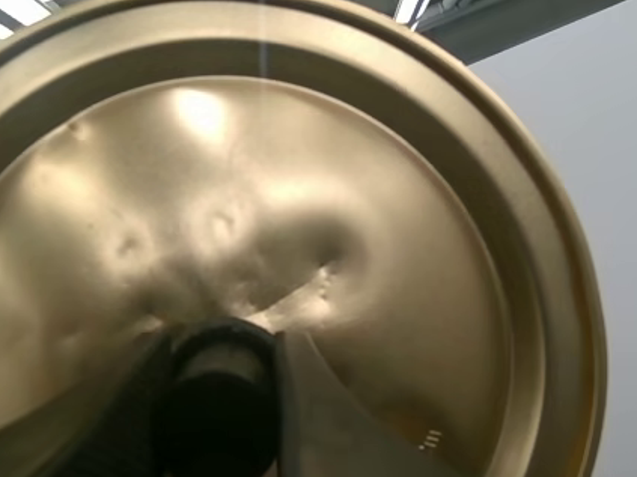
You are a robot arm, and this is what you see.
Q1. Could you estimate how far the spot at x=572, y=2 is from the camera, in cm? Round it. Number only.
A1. 409

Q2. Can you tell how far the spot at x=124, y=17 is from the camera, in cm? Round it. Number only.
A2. 14

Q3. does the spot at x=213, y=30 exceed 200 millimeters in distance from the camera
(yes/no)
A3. no

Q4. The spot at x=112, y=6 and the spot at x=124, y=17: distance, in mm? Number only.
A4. 4

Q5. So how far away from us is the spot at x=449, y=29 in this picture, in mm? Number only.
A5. 4192

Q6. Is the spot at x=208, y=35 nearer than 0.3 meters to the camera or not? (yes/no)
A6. yes

